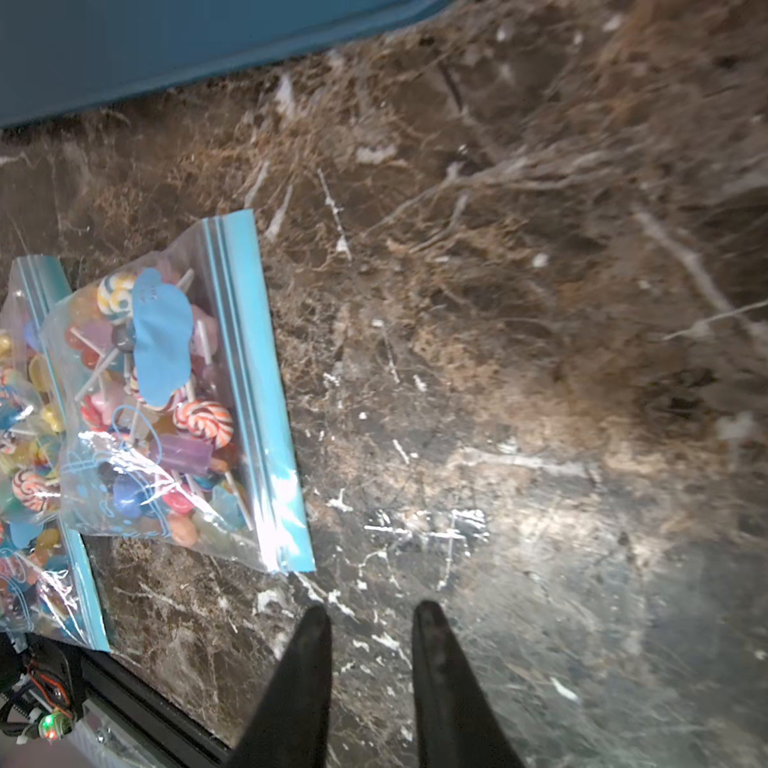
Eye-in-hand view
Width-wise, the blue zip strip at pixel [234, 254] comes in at 22 mm.
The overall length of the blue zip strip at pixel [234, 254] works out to 158 mm.
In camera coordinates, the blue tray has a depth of 245 mm.
